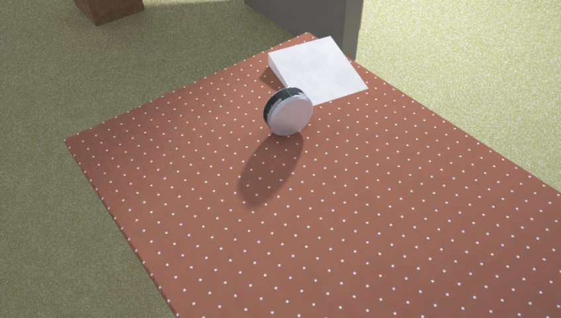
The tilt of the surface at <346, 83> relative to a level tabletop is 11°.
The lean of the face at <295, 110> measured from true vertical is 0°.
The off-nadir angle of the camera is 44°.
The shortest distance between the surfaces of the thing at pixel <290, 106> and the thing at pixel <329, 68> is 1.3in.
